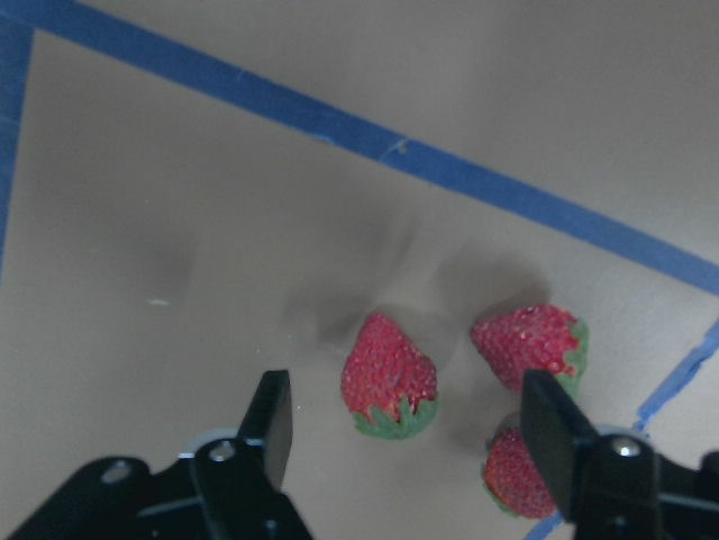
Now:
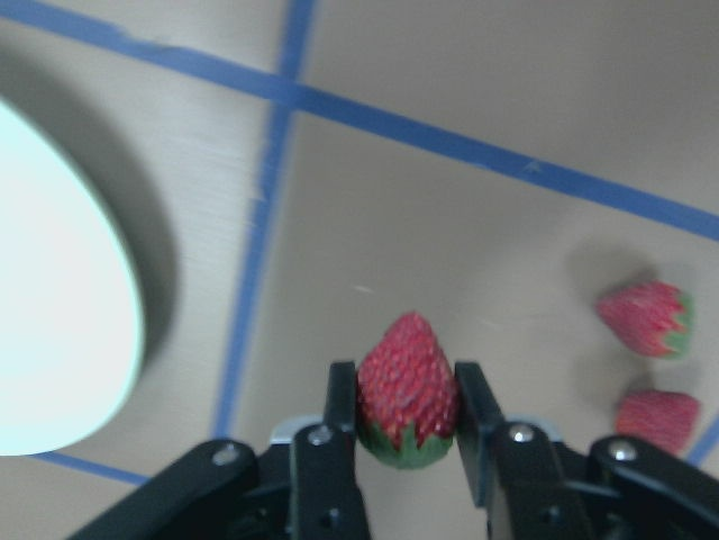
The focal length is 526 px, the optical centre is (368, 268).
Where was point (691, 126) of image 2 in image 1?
[496, 82]
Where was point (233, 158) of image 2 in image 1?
out of view
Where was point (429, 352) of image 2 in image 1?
moved
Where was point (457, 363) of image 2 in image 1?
moved
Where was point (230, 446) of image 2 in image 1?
on the gripper
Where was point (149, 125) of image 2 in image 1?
out of view
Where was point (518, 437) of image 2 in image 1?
on the gripper
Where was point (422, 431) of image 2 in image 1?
moved
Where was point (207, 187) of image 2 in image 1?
out of view
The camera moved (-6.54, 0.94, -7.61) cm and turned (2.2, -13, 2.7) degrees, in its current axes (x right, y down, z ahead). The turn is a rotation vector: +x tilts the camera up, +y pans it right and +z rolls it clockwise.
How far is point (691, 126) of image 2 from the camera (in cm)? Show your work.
Same point in image 1: (496, 82)
Lens distortion: small
With the camera's turn undone = (496, 82) rotated by (-2.2, 13, -2.7) degrees = (620, 81)
Disparity in x = 620 - 691 = -71 px
Pixels from centre = 620 - 368 = 252 px
Depth = (focal length * move right - pixels from centre * move ahead) / disparity = (526 * (-6.54) - 252 * (-7.61)) / (-71) = (-3440.04 - (-1917.72)) / (-71) = -1522.32 / (-71) = 21.4 cm
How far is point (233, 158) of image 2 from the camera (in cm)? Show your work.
Same point in image 1: out of view, so can't triangulate
Depth ~ 22.7 cm
